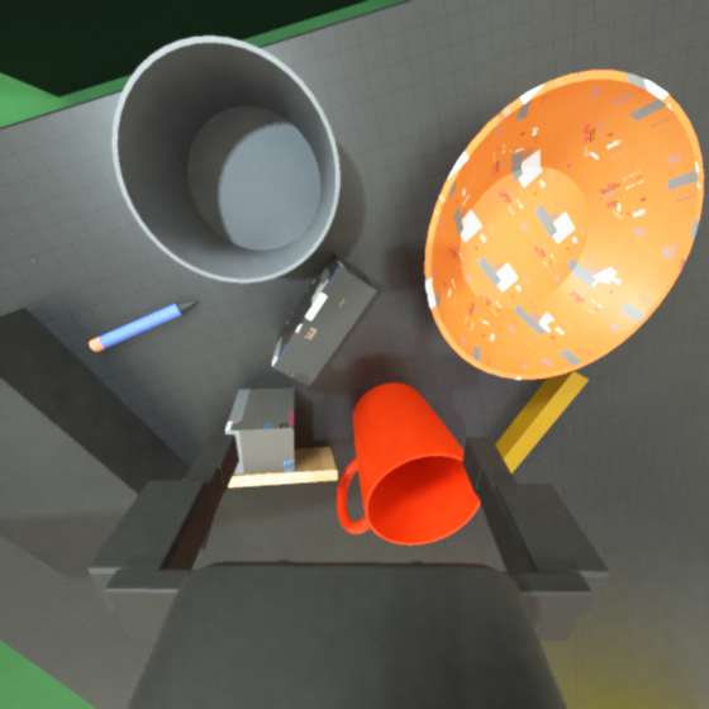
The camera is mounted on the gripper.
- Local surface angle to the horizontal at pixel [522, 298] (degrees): 0
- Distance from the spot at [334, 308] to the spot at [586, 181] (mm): 245
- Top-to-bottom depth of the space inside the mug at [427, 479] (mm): 116
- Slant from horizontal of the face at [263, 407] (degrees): 90
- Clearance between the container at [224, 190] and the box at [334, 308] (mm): 23
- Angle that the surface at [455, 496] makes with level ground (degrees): 88
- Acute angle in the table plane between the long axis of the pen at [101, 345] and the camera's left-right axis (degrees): 22
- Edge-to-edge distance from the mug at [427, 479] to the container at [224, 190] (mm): 154
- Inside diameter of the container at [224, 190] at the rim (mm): 106
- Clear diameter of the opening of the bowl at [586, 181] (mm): 214
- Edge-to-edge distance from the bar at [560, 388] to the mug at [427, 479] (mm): 100
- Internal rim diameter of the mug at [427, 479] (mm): 92
